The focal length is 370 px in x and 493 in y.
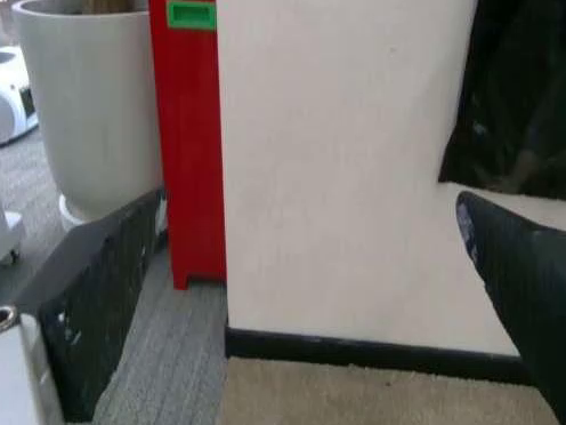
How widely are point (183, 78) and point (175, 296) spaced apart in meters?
0.41

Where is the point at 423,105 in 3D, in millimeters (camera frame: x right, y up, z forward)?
(229, 130, 592)

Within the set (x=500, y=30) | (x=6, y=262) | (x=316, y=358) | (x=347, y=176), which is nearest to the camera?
(x=500, y=30)

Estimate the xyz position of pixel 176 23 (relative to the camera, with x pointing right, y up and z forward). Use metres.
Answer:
(-0.211, 0.280, 0.717)

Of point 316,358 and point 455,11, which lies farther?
point 316,358

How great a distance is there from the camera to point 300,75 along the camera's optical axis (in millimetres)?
593

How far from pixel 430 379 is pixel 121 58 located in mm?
833

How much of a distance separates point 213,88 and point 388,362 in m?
0.56

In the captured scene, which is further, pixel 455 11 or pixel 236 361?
pixel 236 361

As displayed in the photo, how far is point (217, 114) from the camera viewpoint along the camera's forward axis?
76.2cm

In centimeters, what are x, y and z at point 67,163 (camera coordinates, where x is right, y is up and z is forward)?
(-51.9, 8.8, 87.8)

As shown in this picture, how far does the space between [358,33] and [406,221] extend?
265mm

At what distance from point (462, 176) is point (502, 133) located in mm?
77

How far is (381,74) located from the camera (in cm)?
58.1

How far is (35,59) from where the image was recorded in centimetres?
80.3

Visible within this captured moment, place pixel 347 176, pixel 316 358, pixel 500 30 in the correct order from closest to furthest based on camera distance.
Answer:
pixel 500 30 → pixel 347 176 → pixel 316 358

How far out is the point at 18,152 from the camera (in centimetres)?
149.6

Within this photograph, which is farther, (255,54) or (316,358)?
(316,358)

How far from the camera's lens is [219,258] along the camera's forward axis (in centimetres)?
89.8

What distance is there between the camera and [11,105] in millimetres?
1494

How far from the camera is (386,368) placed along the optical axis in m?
0.78

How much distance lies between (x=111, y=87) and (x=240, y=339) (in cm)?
50.1

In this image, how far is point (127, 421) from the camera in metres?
0.70
